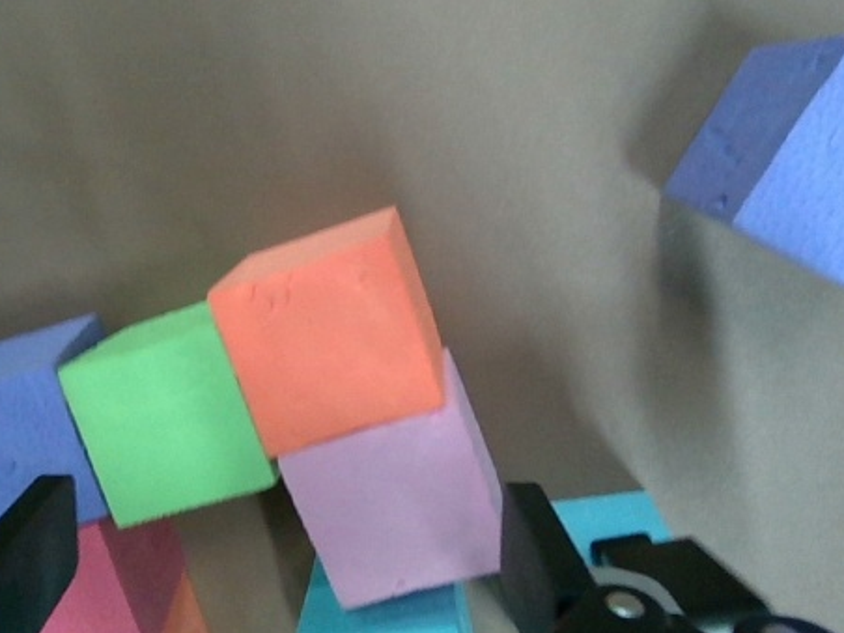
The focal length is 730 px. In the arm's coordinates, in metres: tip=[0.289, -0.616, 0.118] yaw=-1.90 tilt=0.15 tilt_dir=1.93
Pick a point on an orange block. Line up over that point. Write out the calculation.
Orange block: at (323, 316)
Going straight down, the gripper lands at: (328, 400)
Gap right in the picture ≈ 0.000 m
Gap up in the picture ≈ 0.028 m
Picture right, in the arm's axes = (cos(yaw), sin(yaw)) = (cos(-1.90), sin(-1.90)) = (-0.323, -0.946)
Picture up, in the arm's axes = (-sin(yaw), cos(yaw)) = (0.946, -0.323)
Move = gap right · picture right + gap up · picture up = 0.000 · (-0.323, -0.946) + 0.028 · (0.946, -0.323) = (0.026, -0.009) m
Goal = tip + move = (0.289, -0.616) + (0.026, -0.009) = (0.315, -0.625) m
Distance to move = √(0.026² + (-0.009)²) = 0.028 m
Lined up before moving (within 0.02 m)? 0.028 ≥ 0.02, so no
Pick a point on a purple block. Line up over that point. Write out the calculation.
Purple block: at (398, 499)
Going straight down, the gripper lands at: (328, 400)
Gap right in the picture ≈ 0.022 m
Gap up in the picture ≈ -0.034 m
Picture right, in the arm's axes = (cos(yaw), sin(yaw)) = (cos(-1.90), sin(-1.90)) = (-0.323, -0.946)
Picture up, in the arm's axes = (-sin(yaw), cos(yaw)) = (0.946, -0.323)
Move = gap right · picture right + gap up · picture up = 0.022 · (-0.323, -0.946) + (-0.034) · (0.946, -0.323) = (-0.039, -0.010) m
Goal = tip + move = (0.289, -0.616) + (-0.039, -0.010) = (0.250, -0.626) m
Distance to move = √((-0.039)² + (-0.010)²) = 0.040 m
Lined up before moving (within 0.02 m)? 0.040 ≥ 0.02, so no
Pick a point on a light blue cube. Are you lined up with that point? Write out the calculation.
Light blue cube: at (809, 154)
Going straight down, the gripper lands at: (328, 400)
Gap right in the picture ≈ 0.136 m
Gap up in the picture ≈ 0.077 m
Picture right, in the arm's axes = (cos(yaw), sin(yaw)) = (cos(-1.90), sin(-1.90)) = (-0.323, -0.946)
Picture up, in the arm's axes = (-sin(yaw), cos(yaw)) = (0.946, -0.323)
Move = gap right · picture right + gap up · picture up = 0.136 · (-0.323, -0.946) + 0.077 · (0.946, -0.323) = (0.029, -0.154) m
Goal = tip + move = (0.289, -0.616) + (0.029, -0.154) = (0.318, -0.770) m
Distance to move = √(0.029² + (-0.154)²) = 0.157 m
Lined up (within 0.02 m)? 0.157 ≥ 0.02, so no
